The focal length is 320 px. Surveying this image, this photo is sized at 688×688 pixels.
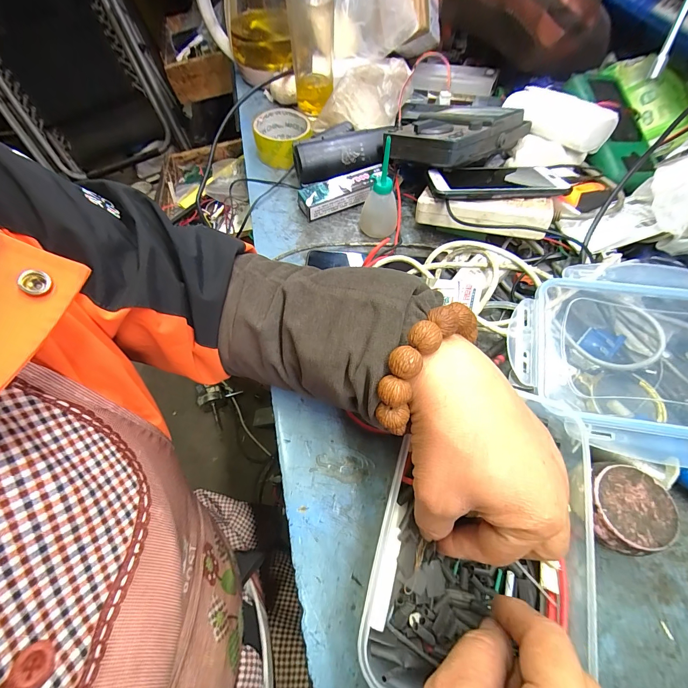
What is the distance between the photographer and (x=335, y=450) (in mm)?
299

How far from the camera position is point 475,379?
0.581 feet

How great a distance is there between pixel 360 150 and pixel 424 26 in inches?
7.71

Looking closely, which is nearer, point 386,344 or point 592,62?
point 386,344

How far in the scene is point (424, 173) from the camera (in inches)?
16.55

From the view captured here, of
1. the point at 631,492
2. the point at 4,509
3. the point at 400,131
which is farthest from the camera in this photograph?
the point at 400,131

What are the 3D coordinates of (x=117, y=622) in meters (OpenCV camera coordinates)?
(-0.116, 0.142, 0.166)

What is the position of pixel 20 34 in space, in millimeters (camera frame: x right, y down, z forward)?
(-1181, -1130, 1184)

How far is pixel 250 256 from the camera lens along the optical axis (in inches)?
11.45

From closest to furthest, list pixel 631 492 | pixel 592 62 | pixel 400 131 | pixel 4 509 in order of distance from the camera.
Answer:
1. pixel 4 509
2. pixel 631 492
3. pixel 400 131
4. pixel 592 62

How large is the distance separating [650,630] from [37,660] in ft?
1.245

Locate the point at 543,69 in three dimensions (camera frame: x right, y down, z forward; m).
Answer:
(0.297, -0.409, 0.484)

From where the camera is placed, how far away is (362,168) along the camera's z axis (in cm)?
44.8

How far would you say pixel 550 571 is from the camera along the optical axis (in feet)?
0.724

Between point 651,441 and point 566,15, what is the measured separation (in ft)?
1.731

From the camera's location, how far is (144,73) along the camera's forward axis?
4.041 ft

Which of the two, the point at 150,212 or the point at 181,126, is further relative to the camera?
the point at 181,126

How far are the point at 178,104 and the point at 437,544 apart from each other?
5.679 ft

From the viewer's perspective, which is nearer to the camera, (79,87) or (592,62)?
(592,62)

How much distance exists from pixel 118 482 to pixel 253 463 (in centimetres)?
94.7

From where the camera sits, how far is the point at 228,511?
0.472 metres

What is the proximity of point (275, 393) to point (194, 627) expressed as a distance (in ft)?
0.613

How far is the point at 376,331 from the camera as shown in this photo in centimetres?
19.0
